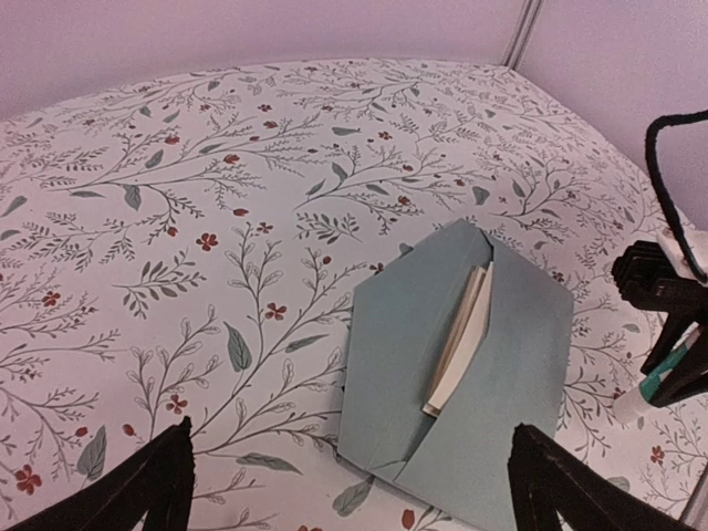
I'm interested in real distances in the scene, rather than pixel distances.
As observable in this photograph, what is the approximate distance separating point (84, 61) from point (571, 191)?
25.85 inches

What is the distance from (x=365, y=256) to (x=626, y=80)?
0.688 meters

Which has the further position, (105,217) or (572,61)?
(572,61)

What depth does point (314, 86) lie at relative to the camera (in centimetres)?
46.1

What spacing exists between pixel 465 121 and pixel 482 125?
0.027 meters

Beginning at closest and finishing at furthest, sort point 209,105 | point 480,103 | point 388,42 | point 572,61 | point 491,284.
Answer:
point 491,284
point 209,105
point 480,103
point 388,42
point 572,61

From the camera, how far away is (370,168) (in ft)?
1.179

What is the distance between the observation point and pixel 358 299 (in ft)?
0.840

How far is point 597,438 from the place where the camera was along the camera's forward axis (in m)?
0.212

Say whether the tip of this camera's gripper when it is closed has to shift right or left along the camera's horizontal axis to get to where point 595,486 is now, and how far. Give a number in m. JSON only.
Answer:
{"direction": "right", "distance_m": 0.051}

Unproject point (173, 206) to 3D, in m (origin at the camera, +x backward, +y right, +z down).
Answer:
(-0.284, -0.146, -0.044)

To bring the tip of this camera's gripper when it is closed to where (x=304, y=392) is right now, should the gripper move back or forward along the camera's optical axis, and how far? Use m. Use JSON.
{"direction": "forward", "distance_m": 0.116}

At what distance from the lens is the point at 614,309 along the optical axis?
298mm

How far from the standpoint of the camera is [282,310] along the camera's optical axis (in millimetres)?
243

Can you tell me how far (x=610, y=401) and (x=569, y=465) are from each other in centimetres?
23.5

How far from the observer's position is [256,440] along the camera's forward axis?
186mm

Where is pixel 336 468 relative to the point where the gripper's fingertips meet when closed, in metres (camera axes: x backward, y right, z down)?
(-0.090, -0.008, 0.061)

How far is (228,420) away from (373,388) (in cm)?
8.5

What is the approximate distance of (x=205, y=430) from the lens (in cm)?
18.3

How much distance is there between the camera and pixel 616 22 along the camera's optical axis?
51.4 cm

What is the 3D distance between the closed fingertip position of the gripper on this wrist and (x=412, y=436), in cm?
11.4

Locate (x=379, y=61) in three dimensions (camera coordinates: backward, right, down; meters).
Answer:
(-0.569, 0.049, -0.331)

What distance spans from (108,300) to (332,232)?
6.88 inches

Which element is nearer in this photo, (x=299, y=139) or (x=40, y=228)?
(x=40, y=228)

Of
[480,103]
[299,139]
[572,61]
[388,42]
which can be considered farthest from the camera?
[572,61]

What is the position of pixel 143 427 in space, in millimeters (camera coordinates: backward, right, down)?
(-175, -116, 94)

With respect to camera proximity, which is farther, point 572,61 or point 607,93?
point 572,61
